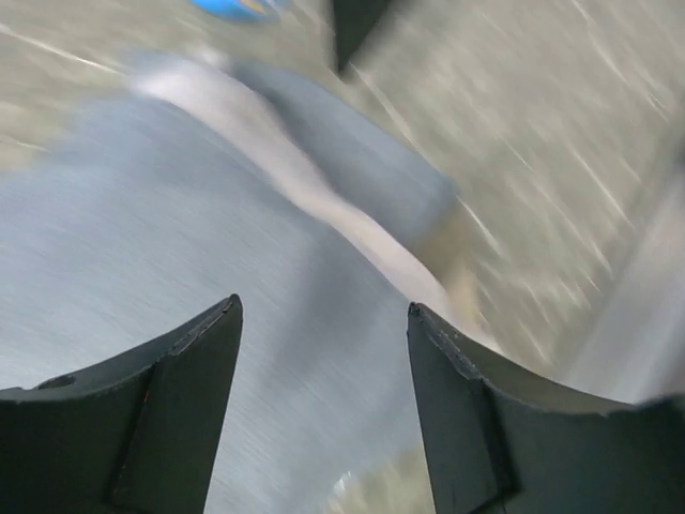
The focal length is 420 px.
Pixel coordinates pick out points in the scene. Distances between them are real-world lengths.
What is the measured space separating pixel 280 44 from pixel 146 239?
281mm

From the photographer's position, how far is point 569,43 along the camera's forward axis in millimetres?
430

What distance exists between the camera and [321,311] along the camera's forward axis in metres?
0.252

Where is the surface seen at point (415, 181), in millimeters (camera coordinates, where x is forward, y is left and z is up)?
(416, -74, 78)

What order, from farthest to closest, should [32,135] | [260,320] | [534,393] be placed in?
[32,135]
[260,320]
[534,393]

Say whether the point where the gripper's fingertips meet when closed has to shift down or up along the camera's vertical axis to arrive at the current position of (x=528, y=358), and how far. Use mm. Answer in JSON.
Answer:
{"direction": "down", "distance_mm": 80}

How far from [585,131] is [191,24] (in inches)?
16.32

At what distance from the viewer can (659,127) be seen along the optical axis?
430mm

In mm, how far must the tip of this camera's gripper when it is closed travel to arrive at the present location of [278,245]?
99

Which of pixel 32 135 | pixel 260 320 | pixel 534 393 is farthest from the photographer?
pixel 32 135

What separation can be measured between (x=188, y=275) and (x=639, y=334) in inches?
17.11

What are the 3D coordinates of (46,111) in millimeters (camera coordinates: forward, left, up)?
(404, 287, 144)

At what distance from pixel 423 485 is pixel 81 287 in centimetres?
35.2

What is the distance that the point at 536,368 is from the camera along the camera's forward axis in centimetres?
41.5

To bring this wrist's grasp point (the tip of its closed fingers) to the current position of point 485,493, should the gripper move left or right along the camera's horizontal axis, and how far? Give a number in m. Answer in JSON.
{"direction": "right", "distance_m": 0.031}

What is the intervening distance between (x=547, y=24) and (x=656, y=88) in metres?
0.132

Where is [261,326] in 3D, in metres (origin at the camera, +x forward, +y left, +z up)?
(0.239, 0.045, -0.038)

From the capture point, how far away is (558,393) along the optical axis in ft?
0.239

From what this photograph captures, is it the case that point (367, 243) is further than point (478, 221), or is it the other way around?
point (478, 221)

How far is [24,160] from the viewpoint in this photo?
39.9 centimetres

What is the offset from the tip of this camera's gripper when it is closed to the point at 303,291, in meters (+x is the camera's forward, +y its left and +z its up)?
(0.096, 0.016, -0.001)

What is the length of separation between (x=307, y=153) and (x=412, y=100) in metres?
0.119

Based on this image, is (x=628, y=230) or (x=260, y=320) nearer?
(x=260, y=320)

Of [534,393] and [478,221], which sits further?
[478,221]

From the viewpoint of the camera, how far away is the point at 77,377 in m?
0.079

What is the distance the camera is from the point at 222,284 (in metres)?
0.231

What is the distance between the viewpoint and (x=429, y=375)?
0.378ft
